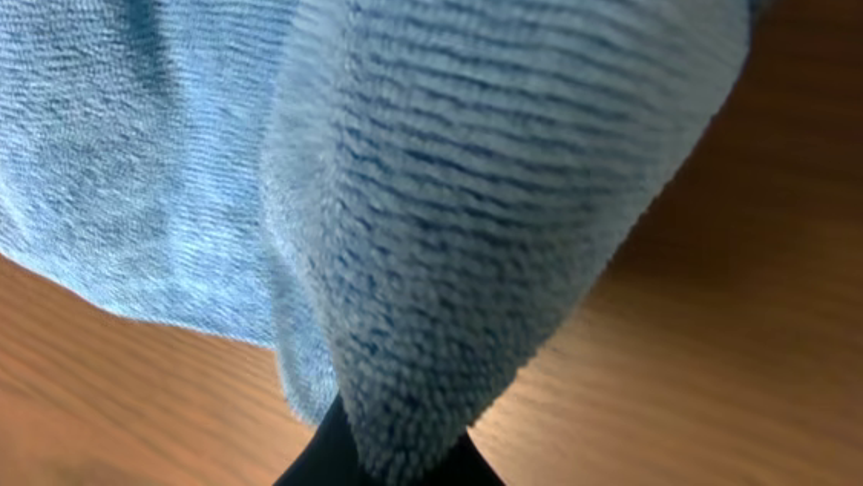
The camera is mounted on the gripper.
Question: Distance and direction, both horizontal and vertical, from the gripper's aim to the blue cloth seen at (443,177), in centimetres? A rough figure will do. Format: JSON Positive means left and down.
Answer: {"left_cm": -1, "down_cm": -5}

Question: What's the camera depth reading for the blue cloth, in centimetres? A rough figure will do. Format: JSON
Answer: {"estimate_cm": 7}

